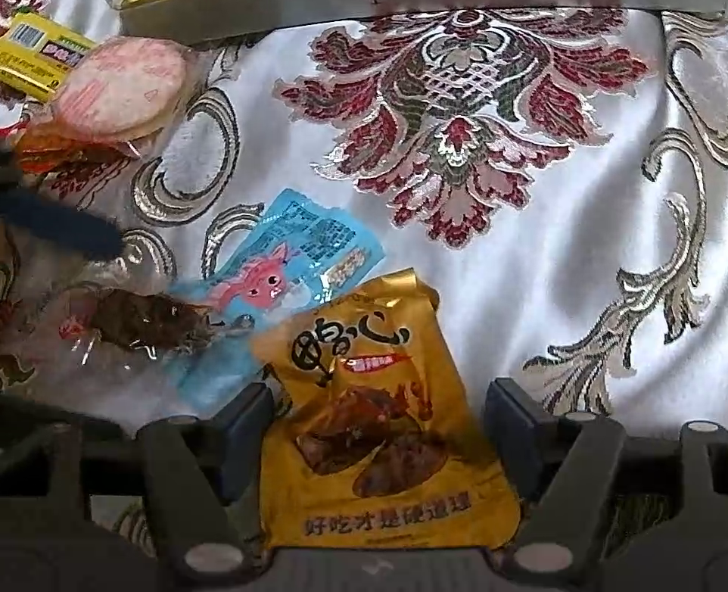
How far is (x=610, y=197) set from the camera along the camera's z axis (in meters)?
0.185

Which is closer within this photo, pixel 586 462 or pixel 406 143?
pixel 586 462

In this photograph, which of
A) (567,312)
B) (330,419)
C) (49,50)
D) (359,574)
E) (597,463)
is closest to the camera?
(359,574)

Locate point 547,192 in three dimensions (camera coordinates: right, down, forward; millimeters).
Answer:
(69, -38, 199)

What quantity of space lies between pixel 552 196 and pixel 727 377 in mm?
96

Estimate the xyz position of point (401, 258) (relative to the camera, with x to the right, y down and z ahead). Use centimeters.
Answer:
(1.4, -1.4, 20.7)

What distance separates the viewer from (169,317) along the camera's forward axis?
19.3 cm

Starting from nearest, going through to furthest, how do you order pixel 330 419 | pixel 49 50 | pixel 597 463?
pixel 597 463 < pixel 330 419 < pixel 49 50

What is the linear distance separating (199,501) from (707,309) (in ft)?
0.492

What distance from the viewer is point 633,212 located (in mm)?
176

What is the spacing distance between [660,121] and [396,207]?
11.0cm

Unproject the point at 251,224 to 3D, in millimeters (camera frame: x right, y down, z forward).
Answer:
(-46, -29, 223)

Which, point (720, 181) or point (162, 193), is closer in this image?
point (720, 181)

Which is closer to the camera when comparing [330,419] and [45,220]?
[330,419]

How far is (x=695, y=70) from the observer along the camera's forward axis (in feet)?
0.617

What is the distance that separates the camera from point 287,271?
20.2 centimetres

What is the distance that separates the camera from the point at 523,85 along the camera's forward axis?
21.2 cm

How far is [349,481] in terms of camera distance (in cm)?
12.6

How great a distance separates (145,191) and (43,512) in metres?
0.194

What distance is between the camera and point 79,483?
0.240ft

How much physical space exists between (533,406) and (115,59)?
0.871 feet

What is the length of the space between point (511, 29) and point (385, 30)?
2.48 inches

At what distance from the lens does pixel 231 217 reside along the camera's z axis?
0.228 m
